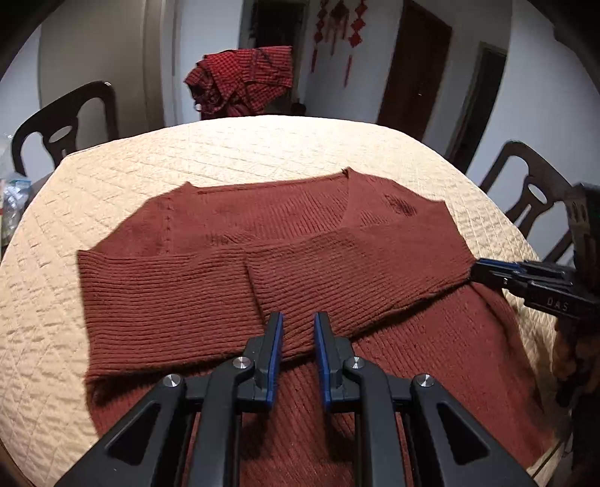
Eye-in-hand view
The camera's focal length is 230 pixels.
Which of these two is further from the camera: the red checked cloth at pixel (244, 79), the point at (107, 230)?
the red checked cloth at pixel (244, 79)

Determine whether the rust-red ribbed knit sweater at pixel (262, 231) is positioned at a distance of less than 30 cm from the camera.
yes

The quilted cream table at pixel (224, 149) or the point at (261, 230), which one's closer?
the point at (261, 230)

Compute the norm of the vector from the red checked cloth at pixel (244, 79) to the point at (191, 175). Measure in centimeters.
86.0 cm

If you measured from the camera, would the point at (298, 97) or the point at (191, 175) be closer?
the point at (191, 175)

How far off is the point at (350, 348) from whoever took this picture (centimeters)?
9.0 cm

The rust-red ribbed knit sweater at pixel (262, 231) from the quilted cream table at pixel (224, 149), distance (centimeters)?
20.4 cm

